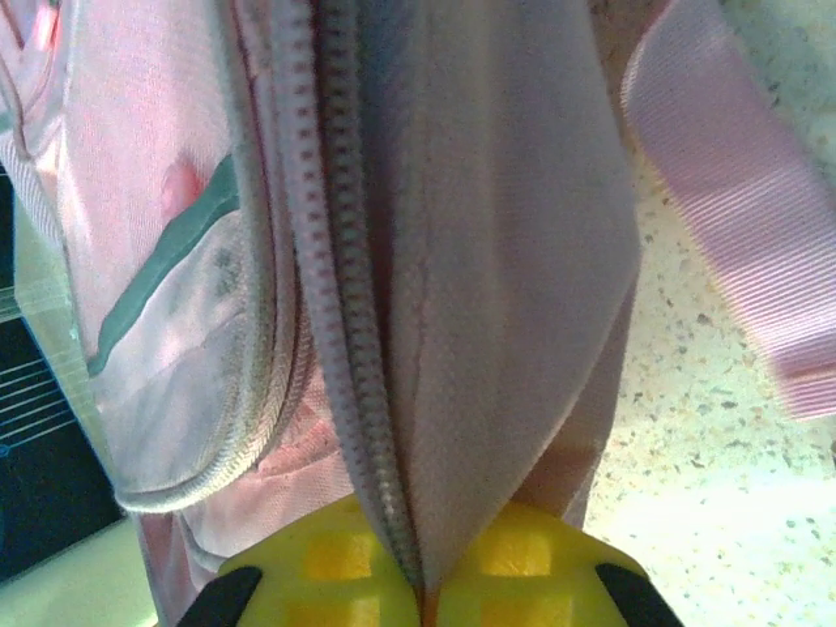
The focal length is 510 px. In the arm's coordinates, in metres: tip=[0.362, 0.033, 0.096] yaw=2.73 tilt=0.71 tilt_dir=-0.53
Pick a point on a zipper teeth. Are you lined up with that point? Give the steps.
Zipper teeth: pixel (342, 328)
Where the gripper would land if lowered vertically: (611, 351)
Offset right in the picture ≈ 0.003 m
Offset up in the picture ≈ 0.042 m
Picture right, in the arm's axes = (cos(yaw), sin(yaw)) = (cos(2.73), sin(2.73)) = (-0.916, 0.400)
Picture up, in the arm's axes = (-sin(yaw), cos(yaw)) = (-0.400, -0.916)
Move = offset right · picture right + offset up · picture up = 0.003 · (-0.916, 0.400) + 0.042 · (-0.400, -0.916) = (-0.020, -0.037) m
New position = tip + move = (0.362, 0.033) + (-0.020, -0.037) = (0.342, -0.004) m
Length of the move = √((-0.020)² + (-0.037)²) = 0.042 m
Lined up (within 0.02 m)? 0.042 ≥ 0.02, so no
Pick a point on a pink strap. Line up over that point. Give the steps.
Pink strap: pixel (732, 222)
Where the gripper would land if lowered vertically: (611, 351)
Offset right in the picture ≈ 0.025 m
Offset up in the picture ≈ 0.042 m
Picture right, in the arm's axes = (cos(yaw), sin(yaw)) = (cos(2.73), sin(2.73)) = (-0.916, 0.400)
Picture up, in the arm's axes = (-sin(yaw), cos(yaw)) = (-0.400, -0.916)
Move = offset right · picture right + offset up · picture up = 0.025 · (-0.916, 0.400) + 0.042 · (-0.400, -0.916) = (-0.040, -0.028) m
New position = tip + move = (0.362, 0.033) + (-0.040, -0.028) = (0.322, 0.005) m
Length of the move = √((-0.040)² + (-0.028)²) = 0.049 m
Lined up before moving (within 0.02 m)? 0.049 ≥ 0.02, so no
